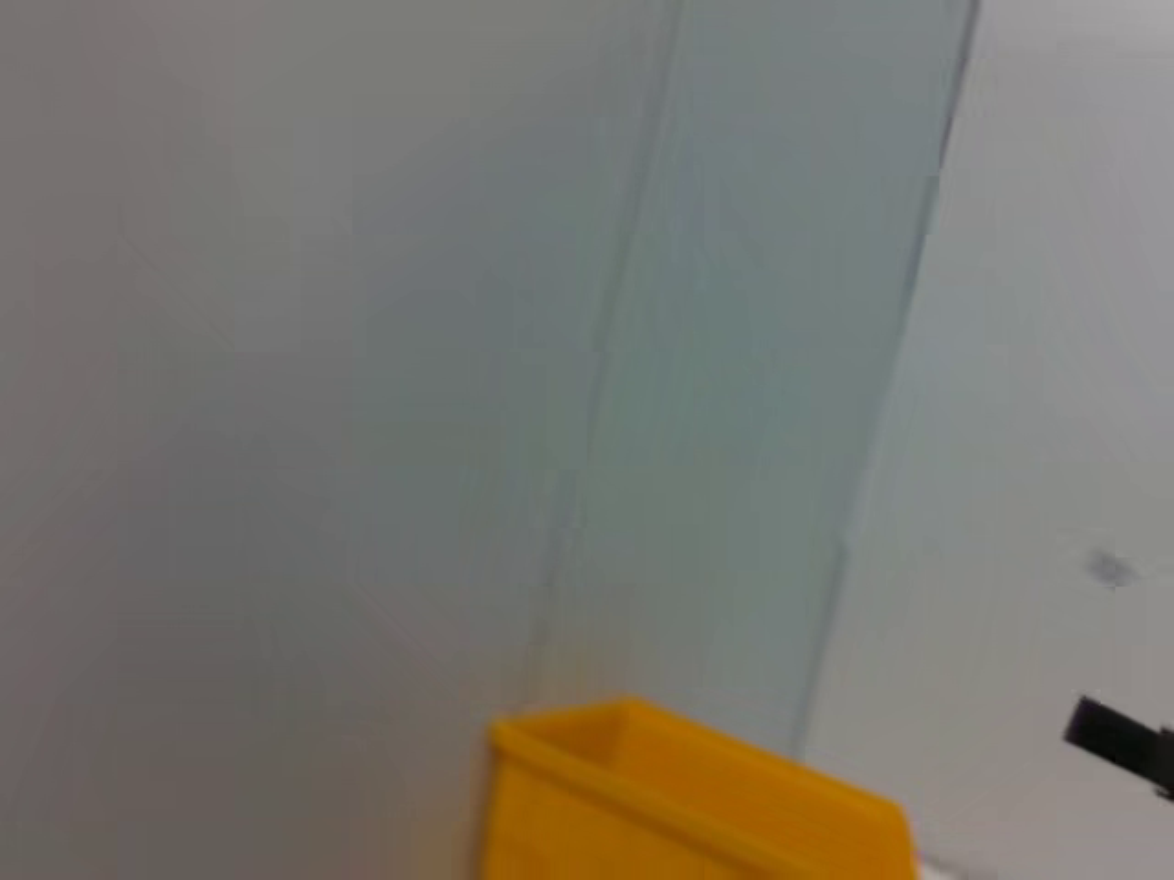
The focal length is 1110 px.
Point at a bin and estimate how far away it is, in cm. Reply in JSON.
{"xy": [620, 789], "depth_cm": 55.7}
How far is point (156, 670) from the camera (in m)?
0.431
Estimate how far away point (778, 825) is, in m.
0.641
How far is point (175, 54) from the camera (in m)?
0.388
